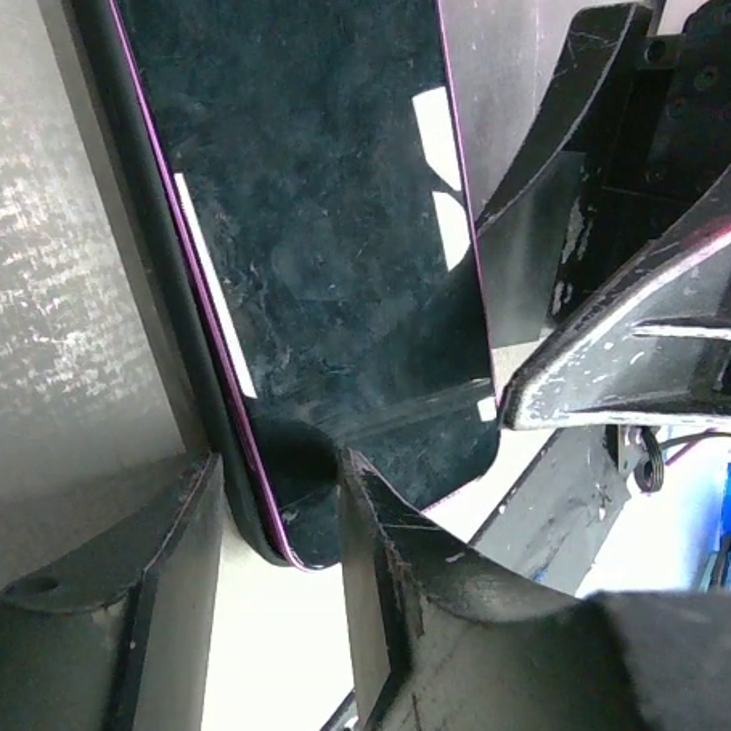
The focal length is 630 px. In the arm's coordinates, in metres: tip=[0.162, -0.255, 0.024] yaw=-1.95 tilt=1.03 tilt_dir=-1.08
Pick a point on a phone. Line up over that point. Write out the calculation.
Phone: pixel (299, 119)
Going straight down, the gripper lands at: (277, 467)
Error right in the picture ~ 0.001 m
Error up in the picture ~ 0.077 m
Picture right, in the arm's axes = (cos(yaw), sin(yaw)) = (cos(-1.95), sin(-1.95)) = (-0.370, -0.929)
Picture up, in the arm's axes = (-sin(yaw), cos(yaw)) = (0.929, -0.370)
Move = error right * picture right + error up * picture up = 0.001 * (-0.370, -0.929) + 0.077 * (0.929, -0.370) = (0.071, -0.029) m
Target = tip + move = (0.162, -0.255) + (0.071, -0.029) = (0.233, -0.284) m
Length of the move = sqrt(0.071**2 + (-0.029)**2) = 0.077 m
Lined up before the move (within 0.02 m)? 0.077 >= 0.02, so no
